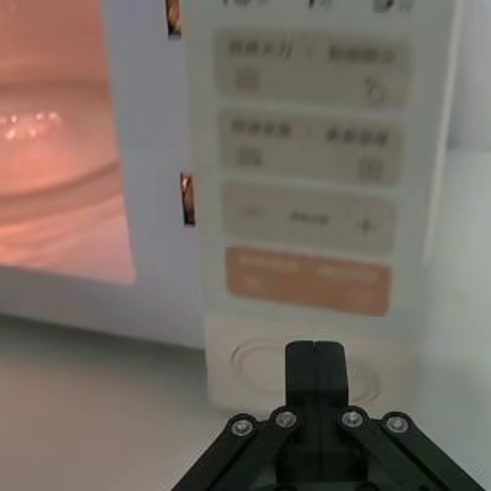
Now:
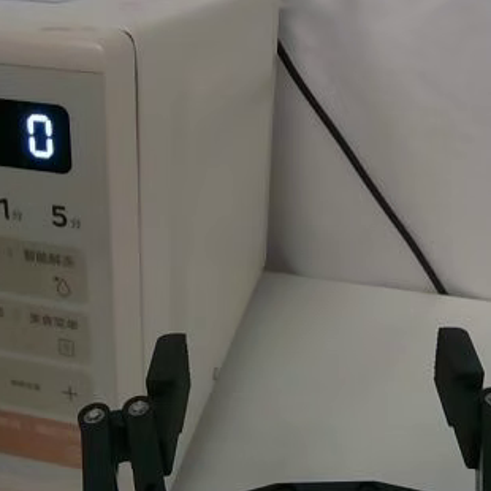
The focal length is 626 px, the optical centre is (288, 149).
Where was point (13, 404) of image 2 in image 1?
[291, 243]
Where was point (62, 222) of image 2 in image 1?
[387, 4]
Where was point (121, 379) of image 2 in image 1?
[430, 205]
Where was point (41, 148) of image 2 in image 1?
out of view
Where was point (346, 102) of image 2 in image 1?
out of view
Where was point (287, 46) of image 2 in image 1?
out of view
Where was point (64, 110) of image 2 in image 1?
out of view
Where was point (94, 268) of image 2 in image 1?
[421, 63]
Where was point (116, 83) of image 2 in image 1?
out of view
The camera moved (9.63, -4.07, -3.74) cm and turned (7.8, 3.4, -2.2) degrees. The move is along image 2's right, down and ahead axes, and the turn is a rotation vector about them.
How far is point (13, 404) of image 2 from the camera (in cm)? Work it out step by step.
Same point in image 1: (291, 243)
Lens distortion: small
Corrected for the turn = (291, 243) rotated by (-7.8, -3.4, 2.2) degrees = (248, 332)
Disparity in x = 248 − 13 = 235 px
Pixels from centre = 248 − 288 = -40 px
Depth = (focal length × move right − pixels from centre × move ahead) ÷ disparity = (626 × 9.63 − (-40) × (-3.74)) ÷ 235 = (6028.38 − 149.6) ÷ 235 = 5878.78 ÷ 235 = 25.0 cm
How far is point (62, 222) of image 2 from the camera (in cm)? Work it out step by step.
Same point in image 1: (387, 4)
Lens distortion: small
Corrected for the turn = (387, 4) rotated by (-7.8, -3.4, 2.2) degrees = (351, 95)
Disparity in x = 351 − 62 = 289 px
Pixels from centre = 351 − 288 = 63 px
Depth = (focal length × move right − pixels from centre × move ahead) ÷ disparity = (626 × 9.63 − 63 × (-3.74)) ÷ 289 = (6028.38 − (-235.62)) ÷ 289 = 6264 ÷ 289 = 21.7 cm
